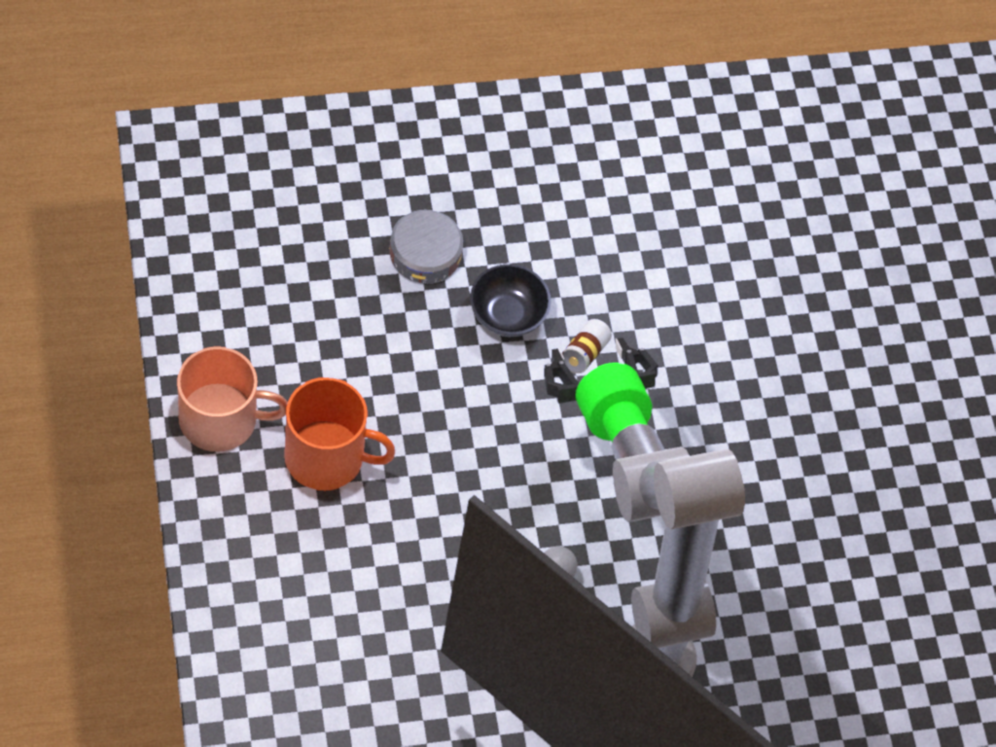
The can at x=426, y=246 further away than the point at x=513, y=641? Yes
The point at x=397, y=17 further away than the point at x=286, y=401? Yes
The mug at x=329, y=434 further away than the point at x=476, y=570? Yes
The point at x=128, y=369 further away than the point at x=544, y=316? Yes
Not the pixel distance, the real one: how far is the point at x=324, y=440 from the can at x=426, y=246? 0.27m
does the battery at x=586, y=345 sit further than 5m away from the lens No
Would you say the point at x=324, y=440 sits under 7m away from the camera? Yes
